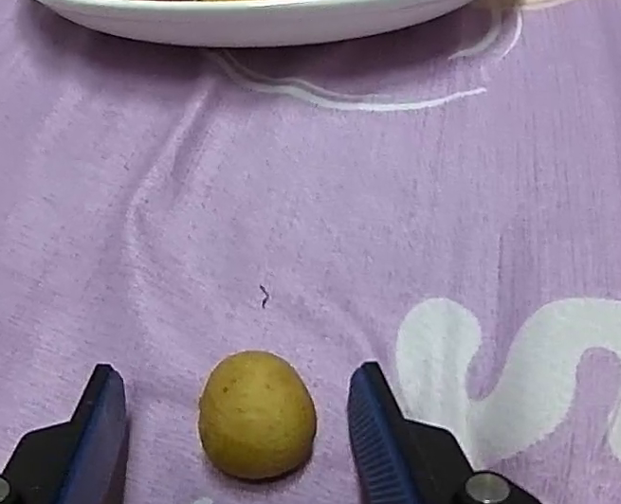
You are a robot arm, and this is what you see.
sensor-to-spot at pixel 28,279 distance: 0.15m
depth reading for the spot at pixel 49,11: 0.24m
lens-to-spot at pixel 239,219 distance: 0.16m
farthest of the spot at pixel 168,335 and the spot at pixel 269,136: the spot at pixel 269,136
